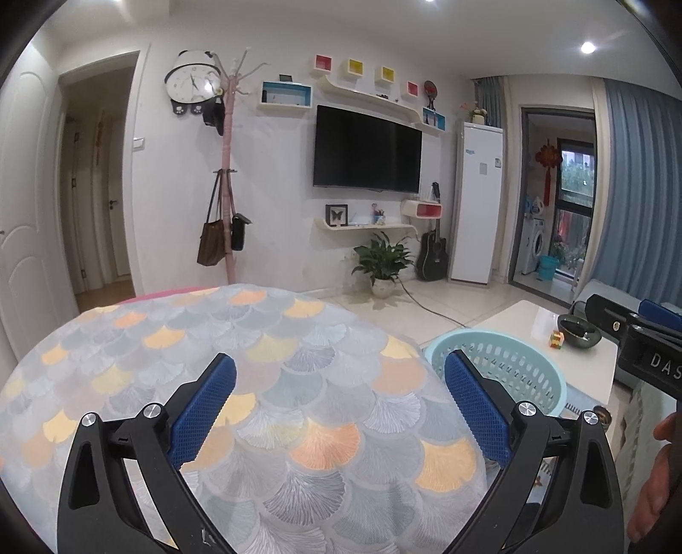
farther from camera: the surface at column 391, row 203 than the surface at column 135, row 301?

yes

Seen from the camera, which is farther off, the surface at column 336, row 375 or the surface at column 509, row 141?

surface at column 509, row 141

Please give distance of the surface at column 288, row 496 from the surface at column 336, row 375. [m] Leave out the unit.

0.13

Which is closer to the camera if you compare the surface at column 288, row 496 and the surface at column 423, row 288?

surface at column 288, row 496

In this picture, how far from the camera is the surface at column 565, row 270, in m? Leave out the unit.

2.94

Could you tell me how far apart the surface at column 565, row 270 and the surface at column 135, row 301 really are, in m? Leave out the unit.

4.61

